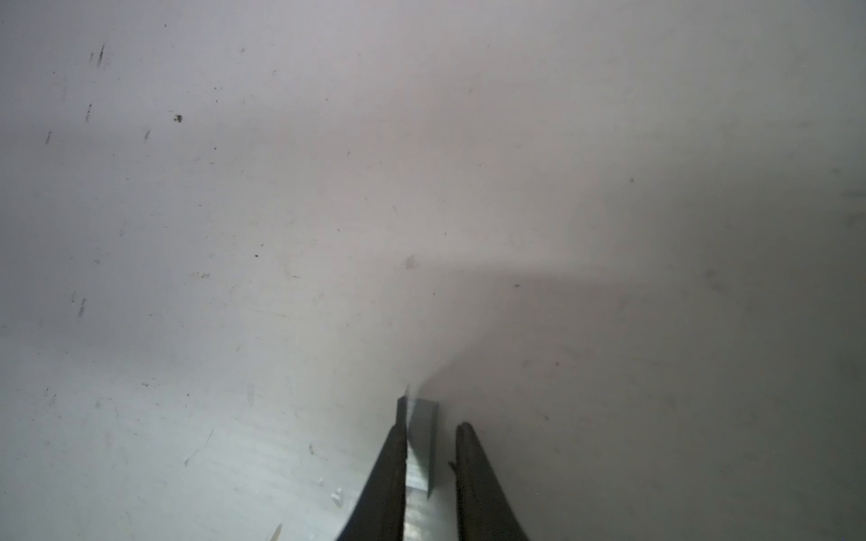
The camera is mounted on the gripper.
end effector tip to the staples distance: 0.007 m
